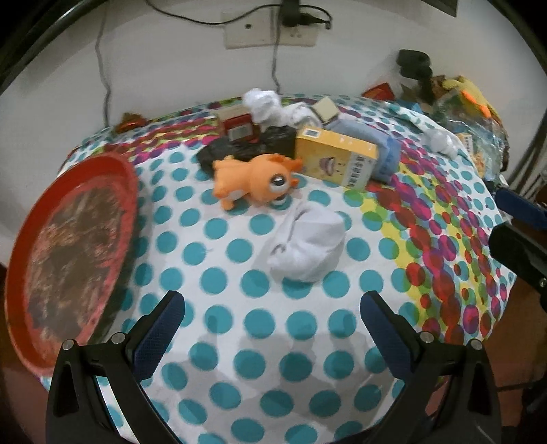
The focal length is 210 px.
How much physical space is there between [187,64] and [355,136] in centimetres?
33.3

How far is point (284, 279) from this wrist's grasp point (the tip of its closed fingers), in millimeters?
45

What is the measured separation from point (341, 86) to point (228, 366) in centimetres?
52.3

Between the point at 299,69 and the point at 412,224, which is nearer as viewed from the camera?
the point at 412,224

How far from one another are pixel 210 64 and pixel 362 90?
0.341m

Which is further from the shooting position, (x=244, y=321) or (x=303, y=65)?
(x=303, y=65)

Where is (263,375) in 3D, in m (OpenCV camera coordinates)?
(-0.007, 0.108, 0.132)

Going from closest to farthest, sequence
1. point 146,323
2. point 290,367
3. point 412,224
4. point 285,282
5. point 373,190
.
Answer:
point 146,323
point 290,367
point 285,282
point 412,224
point 373,190

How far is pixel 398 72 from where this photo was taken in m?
0.329

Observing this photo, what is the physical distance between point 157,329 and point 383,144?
26.4 cm

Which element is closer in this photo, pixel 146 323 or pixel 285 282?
pixel 146 323

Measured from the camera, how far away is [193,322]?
0.502ft

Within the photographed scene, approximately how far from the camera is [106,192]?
23.5 centimetres

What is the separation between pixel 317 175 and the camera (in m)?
0.233

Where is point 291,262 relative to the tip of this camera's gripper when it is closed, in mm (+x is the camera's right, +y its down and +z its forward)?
(13, -14, 15)

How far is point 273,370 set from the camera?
0.134 meters

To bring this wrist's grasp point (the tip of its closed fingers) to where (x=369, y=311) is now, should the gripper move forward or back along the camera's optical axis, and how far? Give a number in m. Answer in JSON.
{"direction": "back", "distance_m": 0.034}

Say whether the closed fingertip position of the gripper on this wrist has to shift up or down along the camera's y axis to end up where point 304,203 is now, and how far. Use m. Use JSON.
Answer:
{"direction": "up", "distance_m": 0.055}

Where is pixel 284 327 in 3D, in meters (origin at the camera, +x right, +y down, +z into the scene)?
(0.010, 0.074, 0.153)

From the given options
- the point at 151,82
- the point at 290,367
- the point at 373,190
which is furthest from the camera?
the point at 151,82

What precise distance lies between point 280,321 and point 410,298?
0.402 feet

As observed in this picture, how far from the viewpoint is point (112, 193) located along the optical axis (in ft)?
0.765

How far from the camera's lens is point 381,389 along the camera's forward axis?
11.8cm

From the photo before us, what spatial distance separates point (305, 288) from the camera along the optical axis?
0.170 meters

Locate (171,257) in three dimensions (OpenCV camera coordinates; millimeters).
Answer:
(-97, 24, 184)

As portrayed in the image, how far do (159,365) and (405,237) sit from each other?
26.7 cm

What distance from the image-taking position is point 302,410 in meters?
0.115
